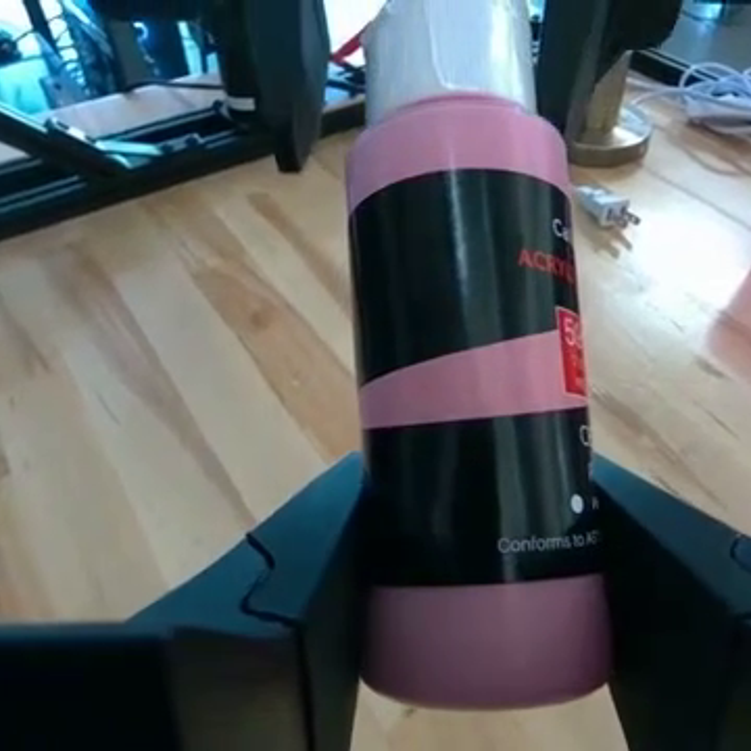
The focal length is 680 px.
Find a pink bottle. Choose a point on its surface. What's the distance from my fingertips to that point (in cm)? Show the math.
Where the fingertips would meet: pixel (488, 484), depth ≈ 10.9 cm
Pink bottle: pixel (489, 635), depth ≈ 7.6 cm
Forward = object depth - fingertip depth = 7.6 - 10.9 = -3.3 cm
Right of the fingertips ≈ -0.3 cm
Down from the fingertips ≈ 1.2 cm
Total distance = sqrt(forward^2 + right^2 + down^2) = sqrt((-3.3)^2 + (-0.3)^2 + 1.2^2) = 3.5 cm
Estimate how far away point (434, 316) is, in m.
0.082
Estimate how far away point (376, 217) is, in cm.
8.9
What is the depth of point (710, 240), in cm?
47.7
